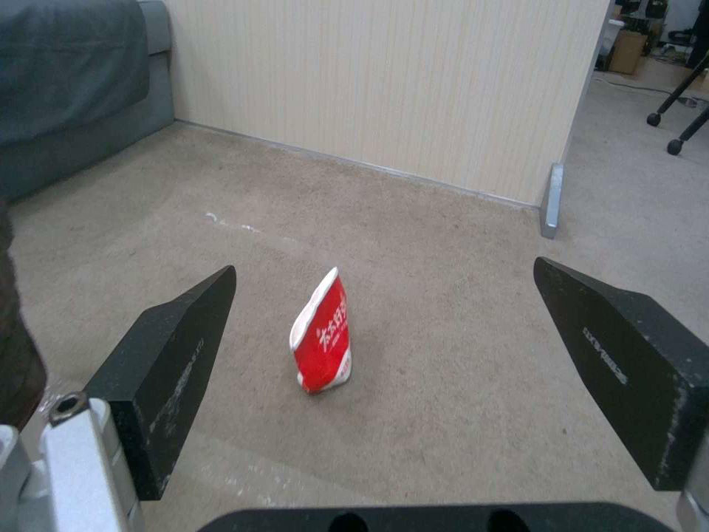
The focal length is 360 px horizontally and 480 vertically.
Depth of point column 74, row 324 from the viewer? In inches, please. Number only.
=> 22.6
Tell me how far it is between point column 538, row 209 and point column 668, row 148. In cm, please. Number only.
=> 103.5
